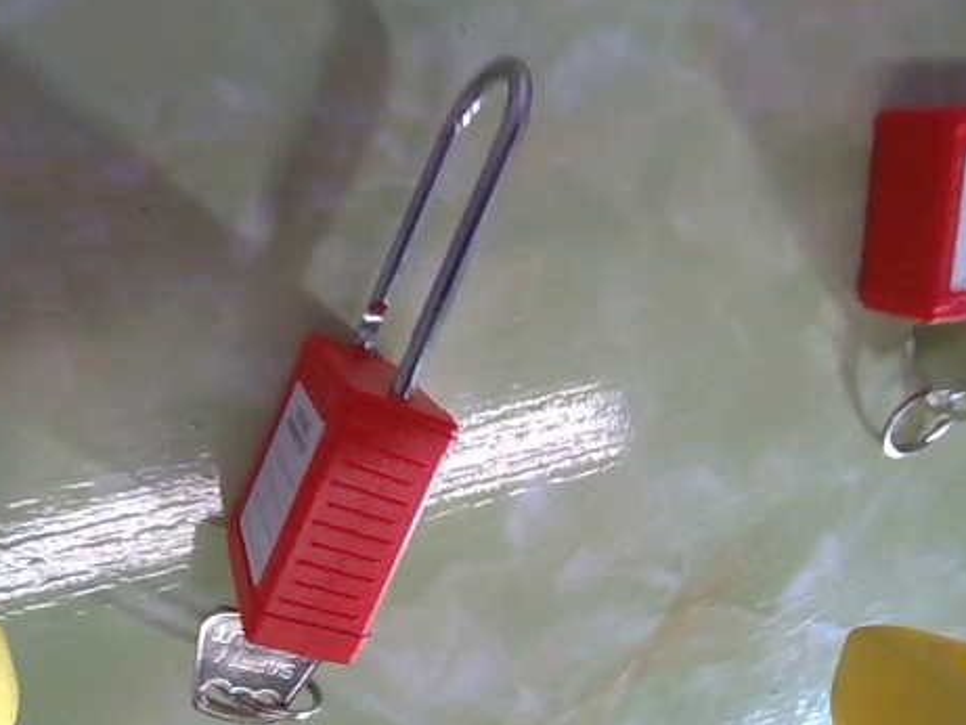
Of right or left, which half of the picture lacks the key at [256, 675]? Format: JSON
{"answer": "right"}
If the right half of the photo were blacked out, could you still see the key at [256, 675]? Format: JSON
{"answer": "yes"}
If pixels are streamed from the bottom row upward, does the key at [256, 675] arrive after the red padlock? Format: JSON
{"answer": "no"}
